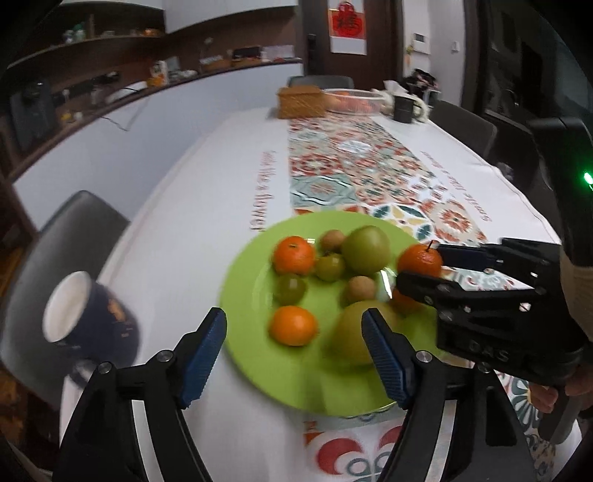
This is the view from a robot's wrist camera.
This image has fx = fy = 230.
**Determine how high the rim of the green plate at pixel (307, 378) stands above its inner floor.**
about 1.7 cm

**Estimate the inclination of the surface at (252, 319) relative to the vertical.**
about 70 deg

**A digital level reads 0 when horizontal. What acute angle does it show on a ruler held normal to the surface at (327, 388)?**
about 70 deg

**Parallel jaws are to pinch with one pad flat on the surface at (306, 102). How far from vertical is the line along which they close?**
about 89 deg

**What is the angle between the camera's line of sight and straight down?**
about 46 deg

